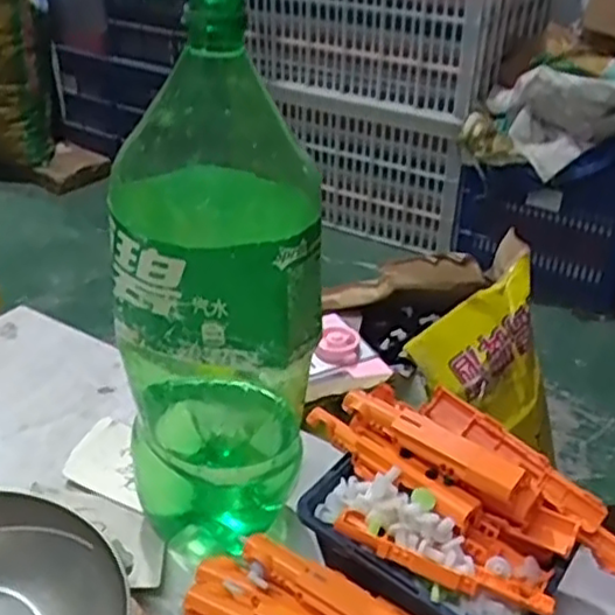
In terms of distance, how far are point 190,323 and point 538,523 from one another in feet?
0.742

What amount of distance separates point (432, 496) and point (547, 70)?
1212 millimetres

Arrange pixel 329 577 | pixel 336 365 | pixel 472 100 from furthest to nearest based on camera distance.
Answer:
1. pixel 472 100
2. pixel 336 365
3. pixel 329 577

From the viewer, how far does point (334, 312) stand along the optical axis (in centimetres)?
83.6

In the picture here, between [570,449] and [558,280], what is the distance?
463 mm

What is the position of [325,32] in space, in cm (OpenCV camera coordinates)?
(4.0, -62.0, 175.1)

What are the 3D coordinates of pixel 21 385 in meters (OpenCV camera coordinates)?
(-0.228, 0.062, 0.616)

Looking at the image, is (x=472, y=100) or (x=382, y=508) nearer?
(x=382, y=508)

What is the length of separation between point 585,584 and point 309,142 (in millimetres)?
1638

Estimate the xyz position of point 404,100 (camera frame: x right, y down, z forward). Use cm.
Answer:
(22.0, -46.8, 176.1)

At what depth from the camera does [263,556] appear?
0.436 m

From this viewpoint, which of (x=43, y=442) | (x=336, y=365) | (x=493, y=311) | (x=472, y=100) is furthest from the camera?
(x=472, y=100)

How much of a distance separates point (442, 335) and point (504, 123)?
1.138 m

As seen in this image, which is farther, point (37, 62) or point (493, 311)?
point (37, 62)

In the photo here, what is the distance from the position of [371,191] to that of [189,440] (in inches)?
60.55

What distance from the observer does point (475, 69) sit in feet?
5.346

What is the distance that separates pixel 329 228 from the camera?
2.076 meters

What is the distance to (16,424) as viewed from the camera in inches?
22.67

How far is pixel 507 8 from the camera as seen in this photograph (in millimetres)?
1562

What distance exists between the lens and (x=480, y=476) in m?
0.427

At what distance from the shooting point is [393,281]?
2.686ft

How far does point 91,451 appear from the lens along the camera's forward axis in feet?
1.784

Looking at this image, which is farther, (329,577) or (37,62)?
(37,62)
